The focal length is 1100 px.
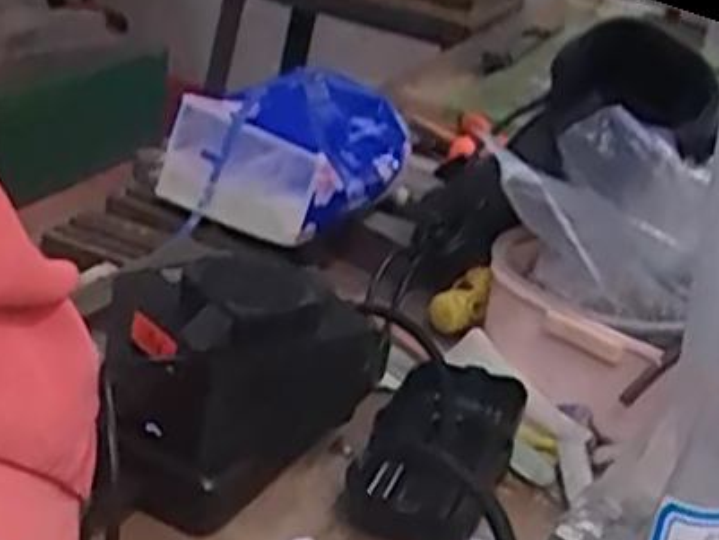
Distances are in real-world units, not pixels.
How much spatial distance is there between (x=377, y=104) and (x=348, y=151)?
0.173 ft

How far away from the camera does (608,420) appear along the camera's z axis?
456 millimetres

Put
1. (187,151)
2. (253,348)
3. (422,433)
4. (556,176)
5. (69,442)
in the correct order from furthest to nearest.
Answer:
(187,151), (556,176), (422,433), (253,348), (69,442)

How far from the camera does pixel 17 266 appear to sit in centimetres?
31.8

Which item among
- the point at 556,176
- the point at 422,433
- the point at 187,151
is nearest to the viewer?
the point at 422,433

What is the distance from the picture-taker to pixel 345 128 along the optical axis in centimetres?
61.0

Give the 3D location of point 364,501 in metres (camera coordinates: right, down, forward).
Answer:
(0.002, 0.086, 0.409)

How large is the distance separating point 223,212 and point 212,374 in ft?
0.657

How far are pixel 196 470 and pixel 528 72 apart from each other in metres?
0.703

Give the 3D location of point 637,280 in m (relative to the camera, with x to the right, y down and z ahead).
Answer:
(0.120, 0.005, 0.479)

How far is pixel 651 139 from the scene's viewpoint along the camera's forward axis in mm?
457

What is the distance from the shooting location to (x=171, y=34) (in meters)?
1.567

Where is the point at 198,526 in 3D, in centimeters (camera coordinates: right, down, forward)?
(-5.7, 9.1, 38.7)

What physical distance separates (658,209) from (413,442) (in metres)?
0.145

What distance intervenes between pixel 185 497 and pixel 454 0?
3.643 ft

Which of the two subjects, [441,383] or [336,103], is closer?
[441,383]

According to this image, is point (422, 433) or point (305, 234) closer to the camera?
point (422, 433)

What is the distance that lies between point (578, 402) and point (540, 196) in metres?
0.089

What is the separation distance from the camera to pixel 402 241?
1.912 feet

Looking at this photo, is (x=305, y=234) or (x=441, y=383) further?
(x=305, y=234)

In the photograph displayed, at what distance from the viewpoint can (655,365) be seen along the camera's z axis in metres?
0.430

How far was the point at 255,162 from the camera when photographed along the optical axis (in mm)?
554

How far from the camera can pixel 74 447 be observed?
1.035ft
